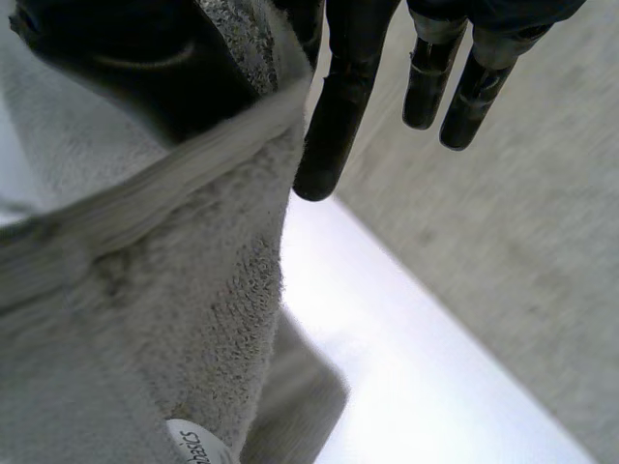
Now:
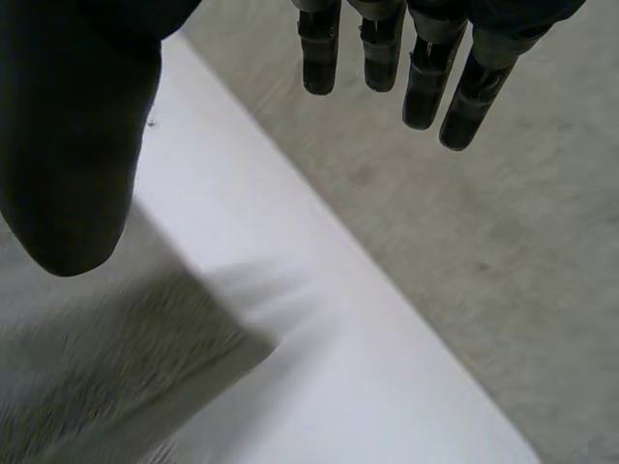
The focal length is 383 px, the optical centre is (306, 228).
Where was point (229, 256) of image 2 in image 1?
[338, 320]
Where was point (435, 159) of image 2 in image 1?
[484, 222]
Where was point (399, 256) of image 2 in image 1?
[461, 300]
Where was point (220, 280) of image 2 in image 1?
[336, 339]
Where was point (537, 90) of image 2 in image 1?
[563, 167]
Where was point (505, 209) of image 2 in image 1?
[546, 261]
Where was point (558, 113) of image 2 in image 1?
[582, 185]
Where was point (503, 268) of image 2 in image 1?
[549, 308]
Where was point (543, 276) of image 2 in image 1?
[584, 315]
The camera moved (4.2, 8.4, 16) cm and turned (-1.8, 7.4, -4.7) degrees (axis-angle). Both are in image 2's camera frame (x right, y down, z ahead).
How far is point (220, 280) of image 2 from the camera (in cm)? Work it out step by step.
Same point in image 1: (336, 339)
Lens distortion: small
Without the rotation = (336, 339) rotated by (1.8, -7.4, 4.7) degrees = (278, 326)
Parallax in x = 278 - 220 = 58 px
Pixels from centre = 278 - 306 = -28 px
Depth = (focal length * move right - pixels from centre * move ahead) / parallax = (383 * 4.2 - (-28) * 16) / 58 = (1608.6 - (-448)) / 58 = 2056.6 / 58 = 35.5 cm
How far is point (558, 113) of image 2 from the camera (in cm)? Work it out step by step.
Same point in image 1: (582, 185)
Lens distortion: small
Without the rotation = (582, 185) rotated by (1.8, -7.4, 4.7) degrees = (516, 196)
Parallax in y = 196 - 113 = 83 px
Pixels from centre = 196 - 228 = -32 px
Depth = (focal length * move down - pixels from centre * move ahead) / parallax = (383 * 8.4 - (-32) * 16) / 83 = (3217.2 - (-512)) / 83 = 3729.2 / 83 = 44.9 cm
